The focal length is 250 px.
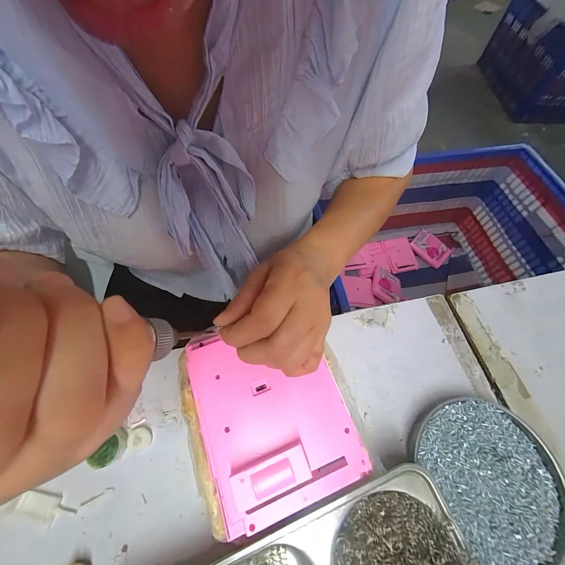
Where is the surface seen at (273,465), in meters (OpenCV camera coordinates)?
(-0.007, 0.143, 0.195)

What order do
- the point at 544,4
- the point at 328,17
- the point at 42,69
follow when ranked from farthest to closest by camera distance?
the point at 544,4 → the point at 328,17 → the point at 42,69

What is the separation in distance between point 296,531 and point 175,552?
0.12m

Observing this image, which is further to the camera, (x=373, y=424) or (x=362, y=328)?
(x=362, y=328)

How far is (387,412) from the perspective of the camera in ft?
0.91

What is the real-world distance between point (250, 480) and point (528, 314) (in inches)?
15.55

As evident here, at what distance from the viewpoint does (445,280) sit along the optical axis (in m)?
1.10

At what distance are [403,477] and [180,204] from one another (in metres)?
0.29

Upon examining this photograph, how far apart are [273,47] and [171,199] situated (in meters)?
0.12

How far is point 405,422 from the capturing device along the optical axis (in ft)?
0.90

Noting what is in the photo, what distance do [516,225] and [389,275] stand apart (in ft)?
1.60

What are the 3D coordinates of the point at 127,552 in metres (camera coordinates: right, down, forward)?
(-0.140, 0.242, 0.224)

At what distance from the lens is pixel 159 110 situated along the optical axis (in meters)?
0.16

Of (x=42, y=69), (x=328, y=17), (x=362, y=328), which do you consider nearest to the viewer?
(x=42, y=69)

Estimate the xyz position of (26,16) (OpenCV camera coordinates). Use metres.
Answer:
(-0.126, -0.131, 0.123)

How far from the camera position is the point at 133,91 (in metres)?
0.15

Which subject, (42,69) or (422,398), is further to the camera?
(422,398)

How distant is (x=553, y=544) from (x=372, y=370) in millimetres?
193

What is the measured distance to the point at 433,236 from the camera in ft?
3.69

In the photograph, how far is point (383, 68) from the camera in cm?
19.5

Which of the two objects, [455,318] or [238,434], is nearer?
[238,434]

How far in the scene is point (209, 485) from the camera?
0.21m

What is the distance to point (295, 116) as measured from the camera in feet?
0.66
